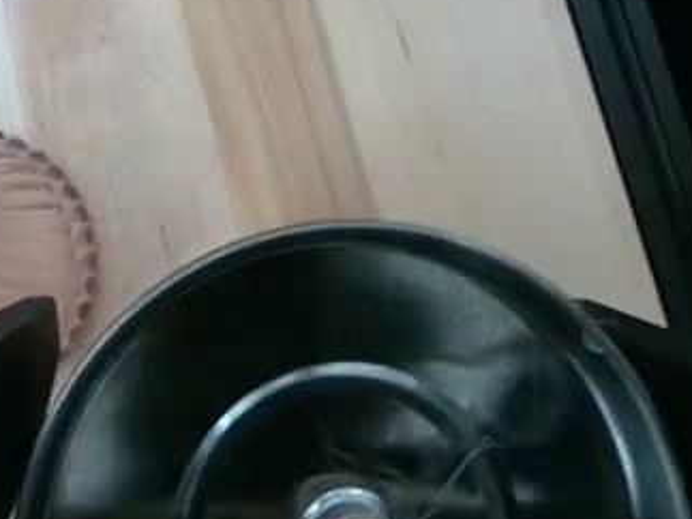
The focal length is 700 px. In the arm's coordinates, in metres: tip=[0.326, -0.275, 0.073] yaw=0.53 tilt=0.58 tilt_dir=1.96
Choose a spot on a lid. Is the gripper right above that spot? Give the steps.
Lid: pixel (354, 412)
Where the gripper would land: (312, 327)
Error right in the picture ≈ 0.000 m
Error up in the picture ≈ -0.012 m
Picture right, in the arm's axes = (cos(yaw), sin(yaw)) = (cos(0.53), sin(0.53)) = (0.863, 0.506)
Picture up, in the arm's axes = (-sin(yaw), cos(yaw)) = (-0.506, 0.863)
Move = error right · picture right + error up · picture up = 0.000 · (0.863, 0.506) + (-0.012) · (-0.506, 0.863) = (0.006, -0.010) m
Goal = tip + move = (0.326, -0.275) + (0.006, -0.010) = (0.332, -0.285) m
Distance to move = √(0.006² + (-0.010)²) = 0.012 m
Lined up (within 0.02 m)? 0.012 < 0.02, so yes
